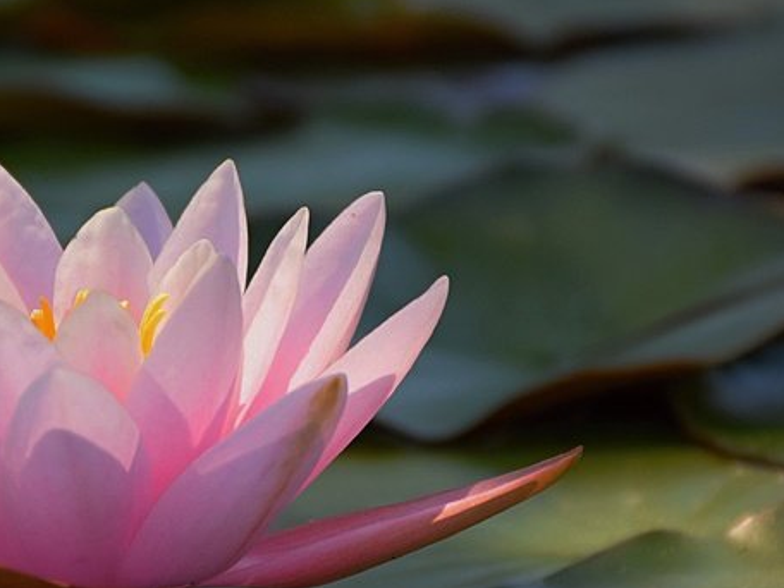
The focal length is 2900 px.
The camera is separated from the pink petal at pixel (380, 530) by 38.4cm.
